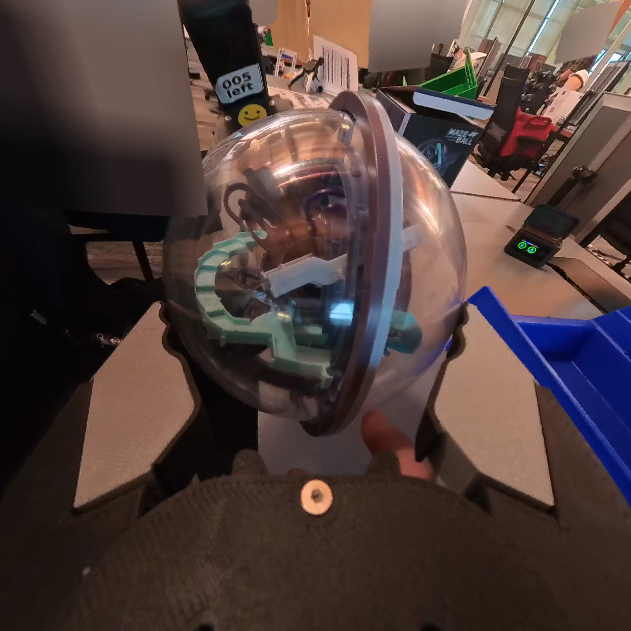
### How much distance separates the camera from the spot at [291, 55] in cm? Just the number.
145.1

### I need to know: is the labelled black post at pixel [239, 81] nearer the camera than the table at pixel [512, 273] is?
Yes.

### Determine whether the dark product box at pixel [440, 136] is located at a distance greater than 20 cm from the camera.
Yes.

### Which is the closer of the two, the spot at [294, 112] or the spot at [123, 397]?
spot at [123, 397]

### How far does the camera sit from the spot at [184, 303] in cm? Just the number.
10.7

